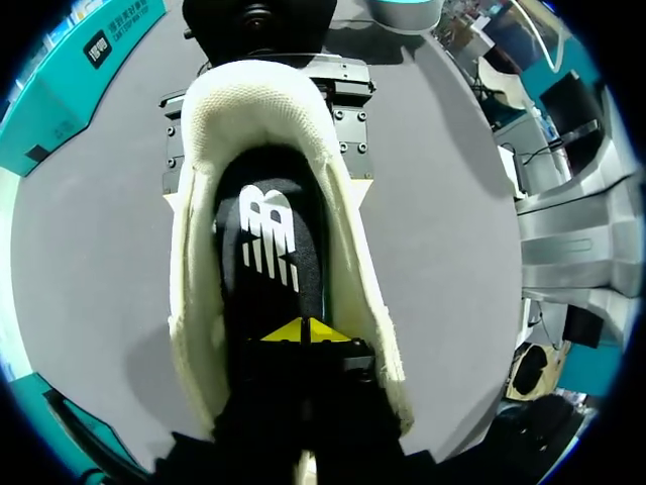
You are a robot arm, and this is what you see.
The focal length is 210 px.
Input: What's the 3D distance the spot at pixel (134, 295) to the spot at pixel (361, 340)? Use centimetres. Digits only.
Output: 17.9
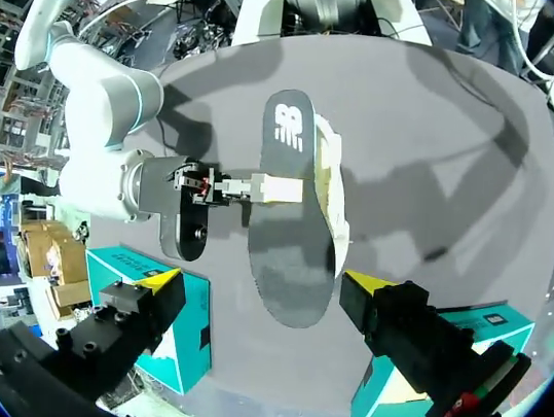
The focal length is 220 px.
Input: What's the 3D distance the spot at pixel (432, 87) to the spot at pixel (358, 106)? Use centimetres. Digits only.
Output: 19.8
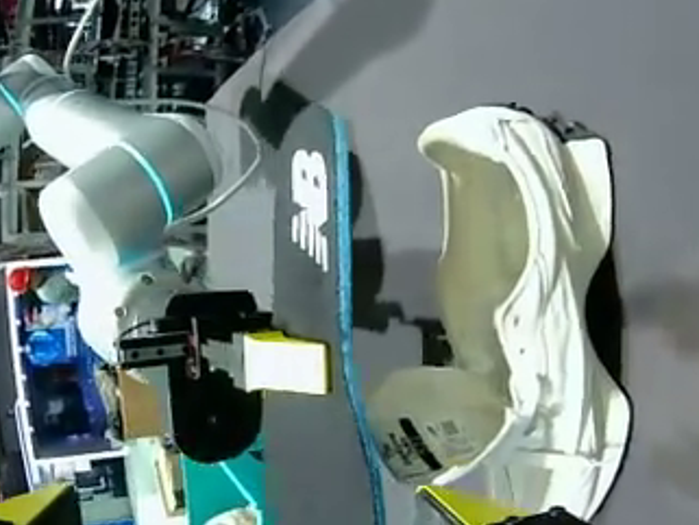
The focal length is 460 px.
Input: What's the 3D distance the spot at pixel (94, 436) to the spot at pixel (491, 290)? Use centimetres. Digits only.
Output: 669.9
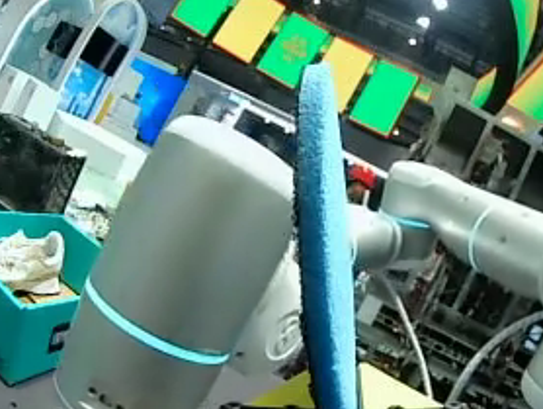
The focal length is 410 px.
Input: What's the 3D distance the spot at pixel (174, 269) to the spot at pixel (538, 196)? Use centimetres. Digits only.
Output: 244.0
